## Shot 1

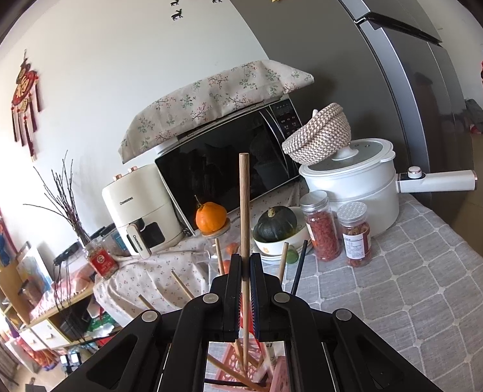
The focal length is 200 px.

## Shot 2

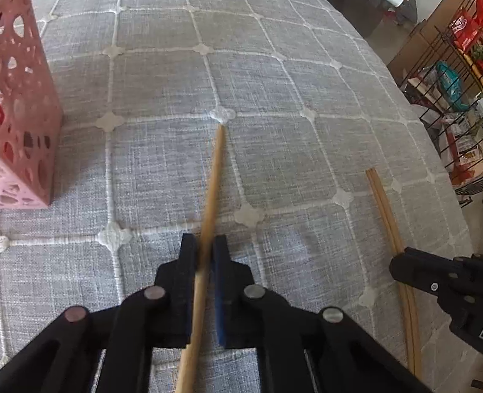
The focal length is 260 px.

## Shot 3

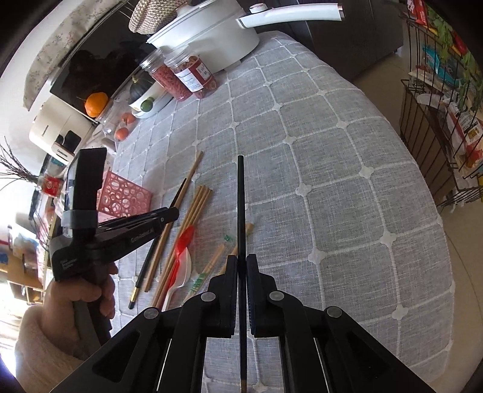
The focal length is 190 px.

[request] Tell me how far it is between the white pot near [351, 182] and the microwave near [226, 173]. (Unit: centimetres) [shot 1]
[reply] Approx. 34.3 centimeters.
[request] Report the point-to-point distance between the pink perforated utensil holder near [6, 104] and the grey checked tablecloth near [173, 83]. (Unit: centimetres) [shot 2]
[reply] Approx. 11.6 centimeters.
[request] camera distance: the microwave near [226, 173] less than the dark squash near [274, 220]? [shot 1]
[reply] No.
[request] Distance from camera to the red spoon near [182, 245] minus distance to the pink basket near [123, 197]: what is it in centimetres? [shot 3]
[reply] Approx. -4.0 centimeters.
